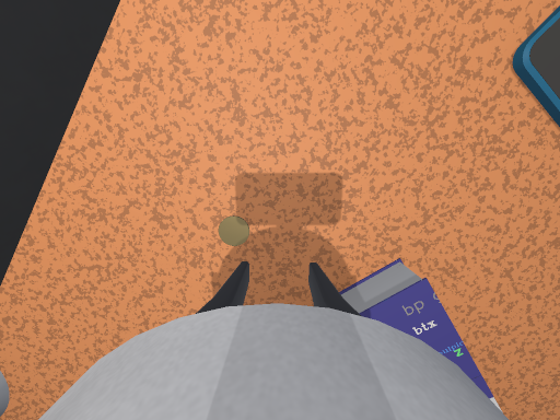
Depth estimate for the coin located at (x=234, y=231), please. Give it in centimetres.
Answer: 13.9 centimetres
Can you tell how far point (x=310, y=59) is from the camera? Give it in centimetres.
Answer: 12.0 centimetres
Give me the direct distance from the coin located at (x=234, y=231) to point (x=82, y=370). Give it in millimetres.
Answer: 176 millimetres
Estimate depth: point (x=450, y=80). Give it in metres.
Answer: 0.122 metres
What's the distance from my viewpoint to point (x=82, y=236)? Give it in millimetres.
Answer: 143 millimetres
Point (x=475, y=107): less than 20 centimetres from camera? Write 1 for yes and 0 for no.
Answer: 1
